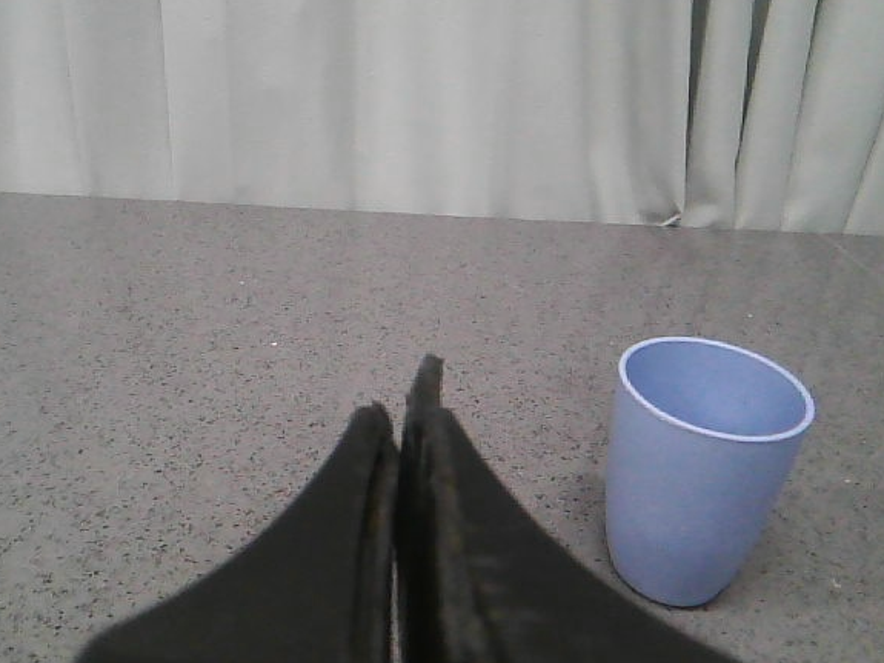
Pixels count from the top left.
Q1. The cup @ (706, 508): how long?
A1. ~0.121m.

